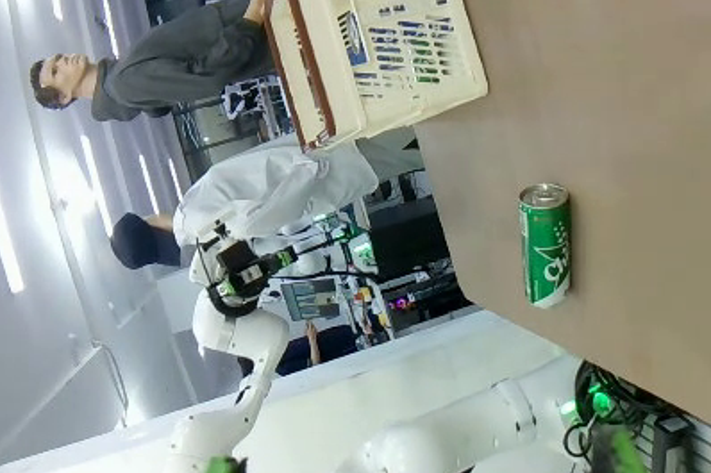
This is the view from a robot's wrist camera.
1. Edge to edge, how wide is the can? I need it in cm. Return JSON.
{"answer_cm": 5.0}
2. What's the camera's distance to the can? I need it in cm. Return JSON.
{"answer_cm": 64.8}
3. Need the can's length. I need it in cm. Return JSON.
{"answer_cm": 13.7}
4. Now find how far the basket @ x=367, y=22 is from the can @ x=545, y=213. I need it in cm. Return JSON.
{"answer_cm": 30.8}
